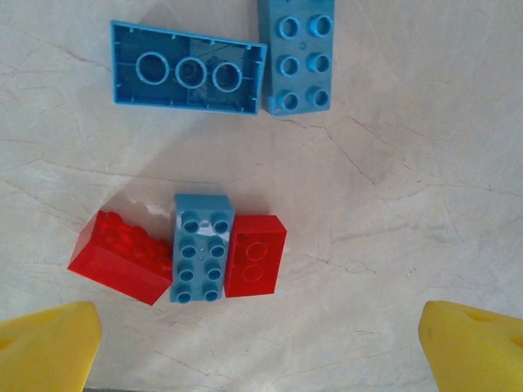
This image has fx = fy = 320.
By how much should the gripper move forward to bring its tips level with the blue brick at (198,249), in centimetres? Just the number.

8.2

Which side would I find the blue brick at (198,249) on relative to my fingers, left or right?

left

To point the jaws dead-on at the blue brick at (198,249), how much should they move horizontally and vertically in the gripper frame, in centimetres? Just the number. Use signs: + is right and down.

[-3.3, 3.4]

